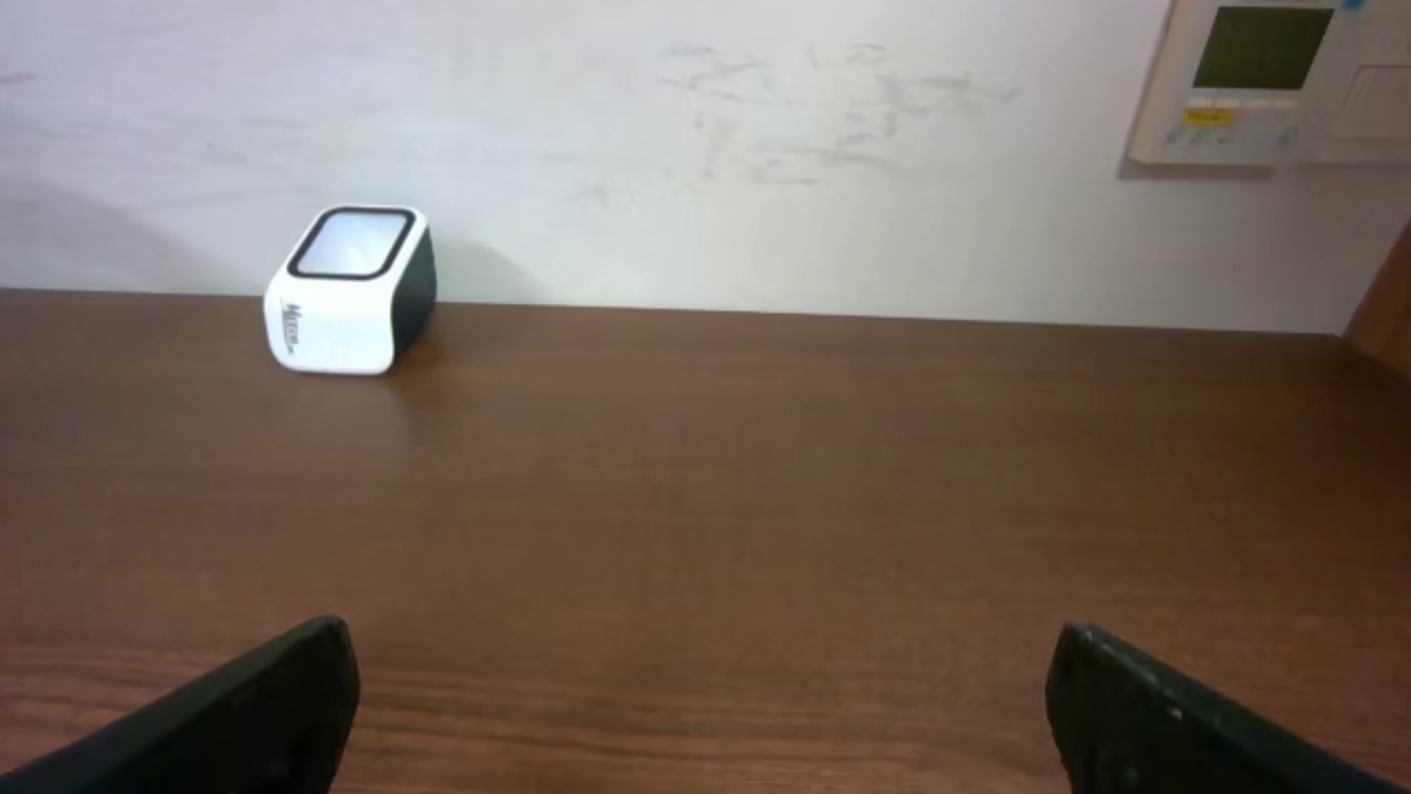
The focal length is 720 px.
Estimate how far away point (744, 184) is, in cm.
58.0
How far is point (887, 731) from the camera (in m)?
0.275
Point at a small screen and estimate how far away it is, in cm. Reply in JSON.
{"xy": [1266, 80], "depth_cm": 53.3}
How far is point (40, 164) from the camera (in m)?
0.583
